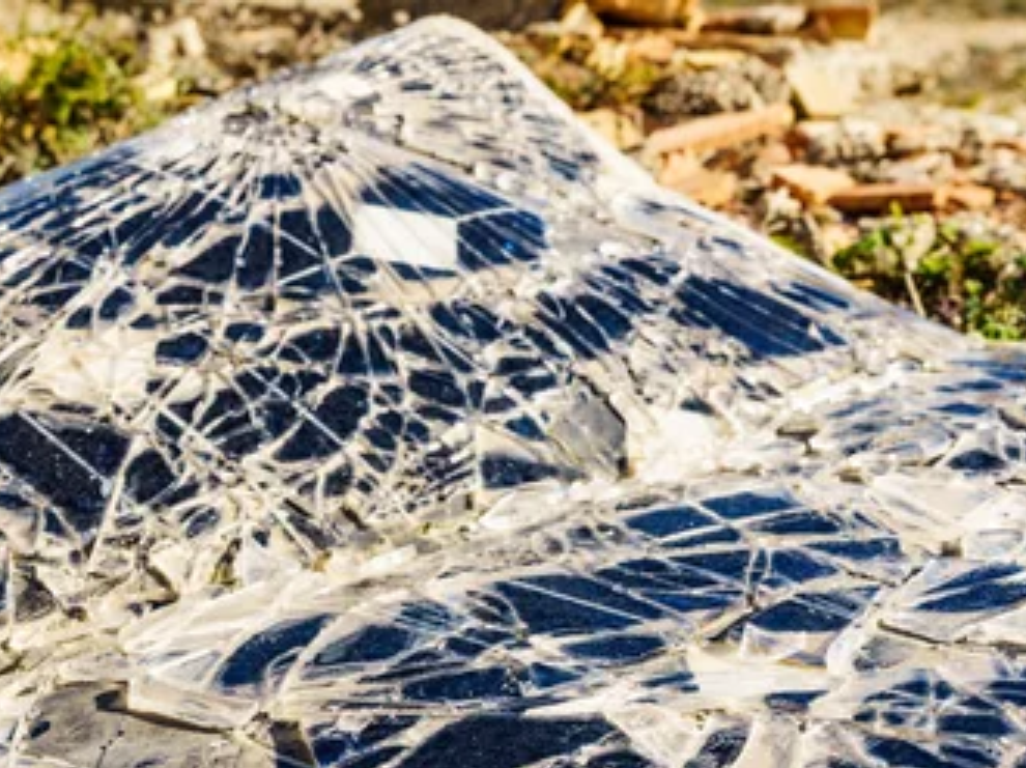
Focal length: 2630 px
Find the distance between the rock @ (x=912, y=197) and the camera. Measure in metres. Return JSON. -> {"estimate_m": 2.386}
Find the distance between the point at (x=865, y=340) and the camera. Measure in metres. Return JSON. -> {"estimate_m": 1.793}
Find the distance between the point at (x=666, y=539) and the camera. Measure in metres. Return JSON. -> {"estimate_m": 1.610}
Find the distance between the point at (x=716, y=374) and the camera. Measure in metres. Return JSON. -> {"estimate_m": 1.742}
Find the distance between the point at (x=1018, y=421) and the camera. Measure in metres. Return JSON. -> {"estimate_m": 1.709}
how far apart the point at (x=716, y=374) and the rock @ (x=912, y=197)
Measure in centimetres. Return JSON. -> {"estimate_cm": 74.0}
